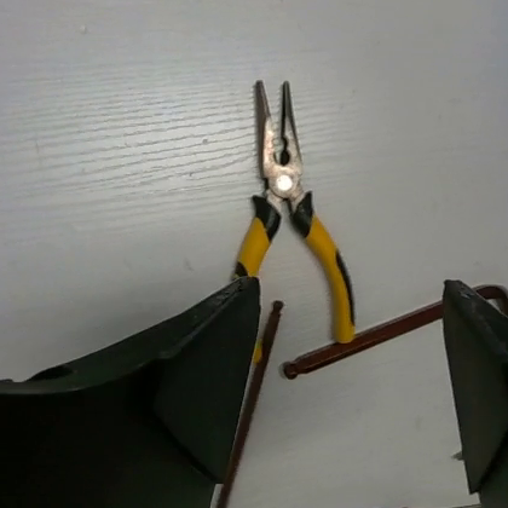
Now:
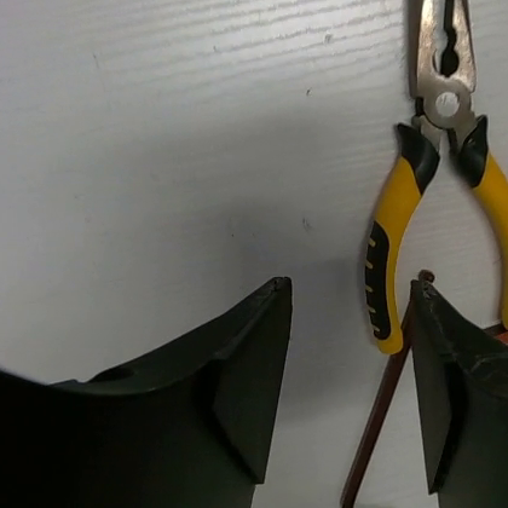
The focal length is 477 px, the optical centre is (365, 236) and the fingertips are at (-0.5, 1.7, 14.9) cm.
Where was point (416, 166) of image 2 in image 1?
[266, 222]
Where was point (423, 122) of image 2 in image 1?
[269, 194]
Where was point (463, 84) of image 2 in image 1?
[294, 170]
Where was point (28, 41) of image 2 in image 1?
out of view
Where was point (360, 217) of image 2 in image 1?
[227, 261]
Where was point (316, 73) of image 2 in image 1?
[196, 162]
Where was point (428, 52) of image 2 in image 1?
[270, 151]
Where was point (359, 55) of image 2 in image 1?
[226, 152]
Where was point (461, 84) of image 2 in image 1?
[292, 170]
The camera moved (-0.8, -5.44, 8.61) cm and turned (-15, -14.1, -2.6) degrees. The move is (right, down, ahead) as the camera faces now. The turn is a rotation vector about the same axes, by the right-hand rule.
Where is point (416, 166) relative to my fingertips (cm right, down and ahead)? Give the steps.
Same point in image 1: (266, 222)
Lens distortion: small
With the camera's turn undone = (266, 222) rotated by (15, 14.1, 2.6) degrees = (387, 92)
Disparity in y = 92 − 166 = -74 px
Pixels from centre = 92 − 236 = -144 px
Depth = (focal length × move down − pixels from centre × move ahead) / disparity = (477 × (-5.44) − (-144) × 8.61) / (-74) = (-2594.88 − (-1239.84)) / (-74) = -1355.04 / (-74) = 18.3 cm
Right of the camera = (x − centre x) × depth / focal length = (416 − 365) × 18.3 / 477 = 2.0 cm
Down from the camera = (y − centre y) × depth / focal length = (166 − 236) × 18.3 / 477 = -2.7 cm
Offset = (right, down, depth) − fingertips = (2.0, -2.7, 18.3) − (-0.5, 1.7, 14.9) = (2.5, -4.4, 3.4) cm
Would the fingertips close on that exact spot? no
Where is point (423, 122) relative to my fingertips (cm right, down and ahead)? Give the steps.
Same point in image 1: (269, 194)
Lens distortion: small
With the camera's turn undone = (269, 194) rotated by (15, 14.1, 2.6) degrees = (391, 62)
Disparity in y = 62 − 122 = -60 px
Pixels from centre = 62 − 236 = -174 px
Depth = (focal length × move down − pixels from centre × move ahead) / disparity = (477 × (-5.44) − (-174) × 8.61) / (-60) = (-2594.88 − (-1498.14)) / (-60) = -1096.74 / (-60) = 18.3 cm
Right of the camera = (x − centre x) × depth / focal length = (423 − 365) × 18.3 / 477 = 2.2 cm
Down from the camera = (y − centre y) × depth / focal length = (122 − 236) × 18.3 / 477 = -4.4 cm
Offset = (right, down, depth) − fingertips = (2.2, -4.4, 18.3) − (-0.5, 1.7, 14.9) = (2.7, -6.1, 3.4) cm
Would the fingertips close on that exact spot? no
